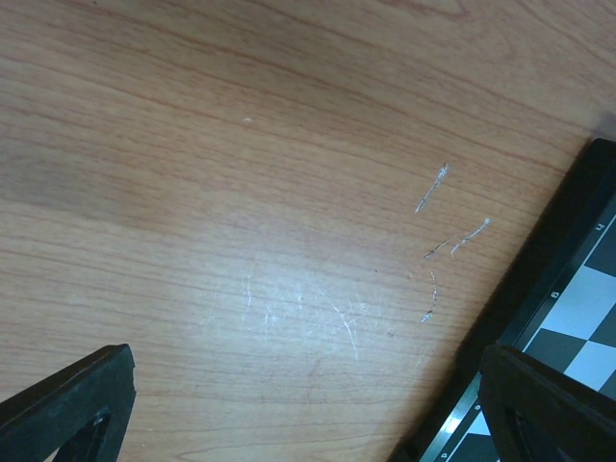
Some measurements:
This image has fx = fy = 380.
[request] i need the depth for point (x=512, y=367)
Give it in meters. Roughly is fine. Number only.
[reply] 0.08
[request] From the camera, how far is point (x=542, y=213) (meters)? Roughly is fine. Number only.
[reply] 0.16
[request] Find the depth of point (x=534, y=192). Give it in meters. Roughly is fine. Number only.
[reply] 0.15
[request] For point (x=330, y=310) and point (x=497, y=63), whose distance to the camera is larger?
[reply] point (x=330, y=310)
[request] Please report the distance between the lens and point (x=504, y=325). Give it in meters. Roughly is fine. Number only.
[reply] 0.16
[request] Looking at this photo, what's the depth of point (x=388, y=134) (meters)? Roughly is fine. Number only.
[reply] 0.13
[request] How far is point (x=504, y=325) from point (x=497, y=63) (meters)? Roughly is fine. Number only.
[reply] 0.11
